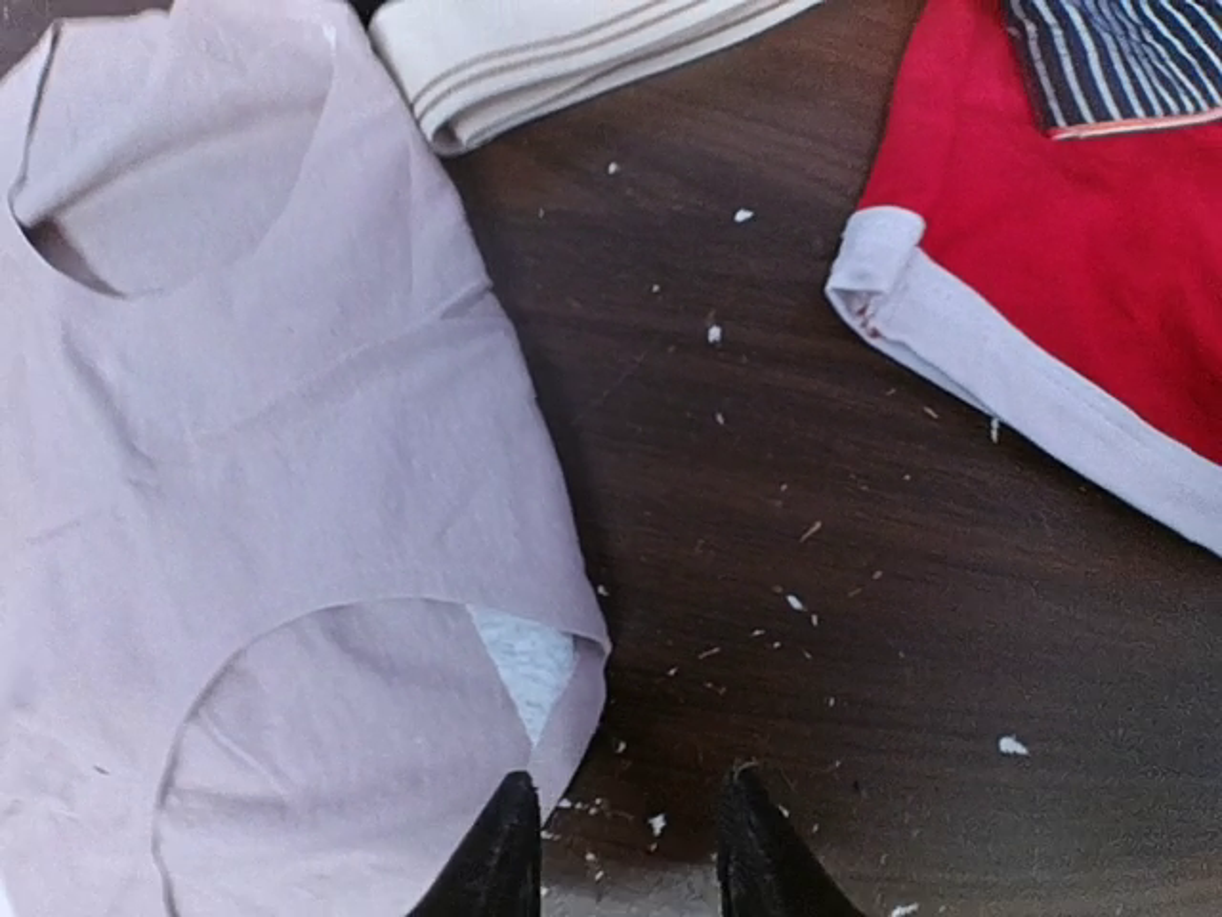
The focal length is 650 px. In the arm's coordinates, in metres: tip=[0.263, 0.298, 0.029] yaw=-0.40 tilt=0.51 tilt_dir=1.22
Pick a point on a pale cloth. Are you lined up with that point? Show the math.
Pale cloth: pixel (482, 67)
Spot straight below the gripper: (632, 757)
Error right in the picture ≈ -0.026 m
Error up in the picture ≈ 0.128 m
Picture right, in the arm's axes = (cos(yaw), sin(yaw)) = (cos(-0.40), sin(-0.40)) = (0.921, -0.389)
Picture up, in the arm's axes = (-sin(yaw), cos(yaw)) = (0.389, 0.921)
Move = error right · picture right + error up · picture up = -0.026 · (0.921, -0.389) + 0.128 · (0.389, 0.921) = (0.026, 0.128) m
Target = tip + move = (0.263, 0.298) + (0.026, 0.128) = (0.289, 0.426) m
Length of the move = √(0.026² + 0.128²) = 0.131 m
Lined up (within 0.02 m)? 0.131 ≥ 0.02, so no
